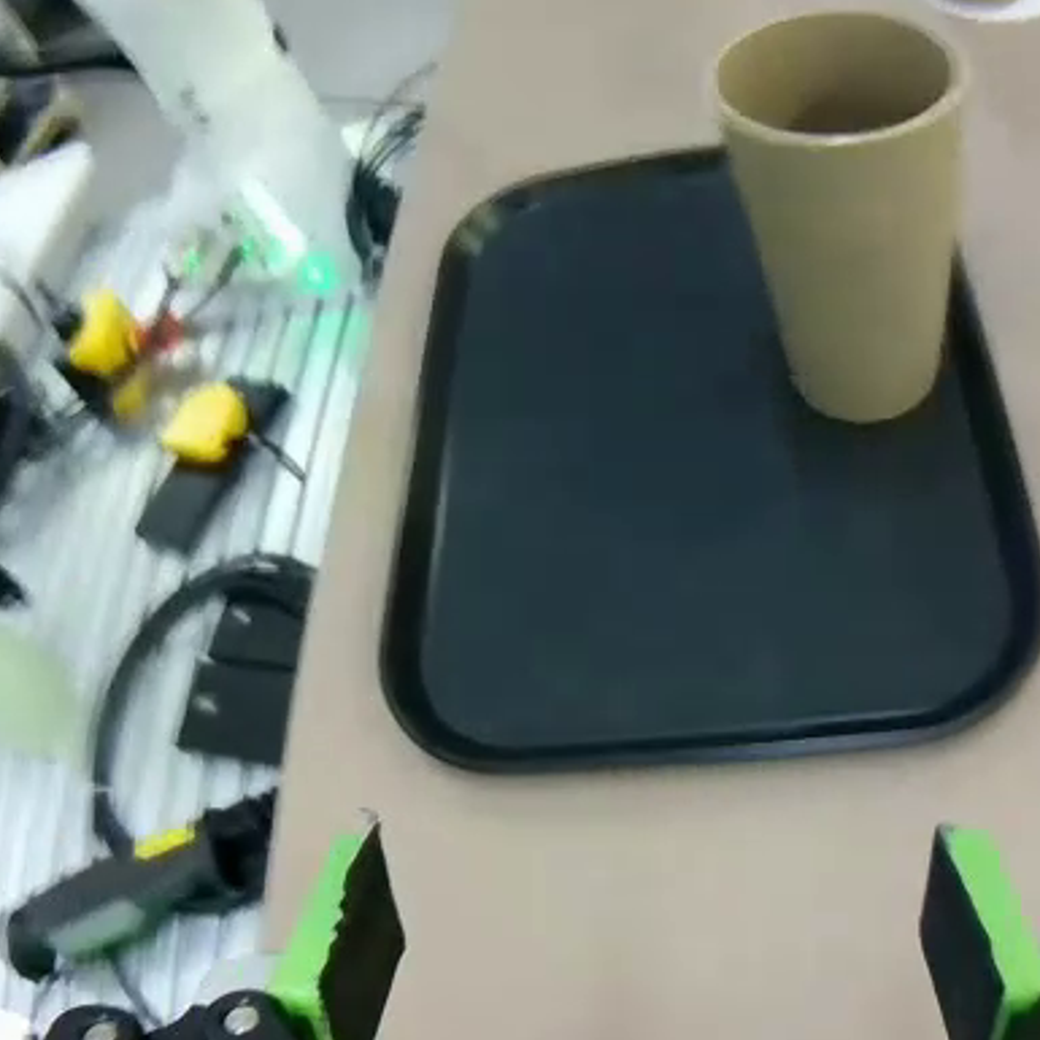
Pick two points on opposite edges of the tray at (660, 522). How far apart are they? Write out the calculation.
Physical size ≈ 26.3 cm
Edges: (411, 470), (1012, 441)
Apparent size = sqrt((1012 - 411)^2 + (470 - 441)^2) = 602 px
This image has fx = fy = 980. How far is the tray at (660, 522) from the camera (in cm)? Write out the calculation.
Distance from the camera = focal length * physical size / apparent size = 980 * 26.3 / 602 = 42.8 cm
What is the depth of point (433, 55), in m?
2.267
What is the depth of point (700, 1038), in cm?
30.7
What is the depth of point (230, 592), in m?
0.615
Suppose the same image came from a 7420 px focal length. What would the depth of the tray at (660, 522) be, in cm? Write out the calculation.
Distance from the camera = focal length * physical size / apparent size = 7420 * 26.3 / 602 = 324.2 cm
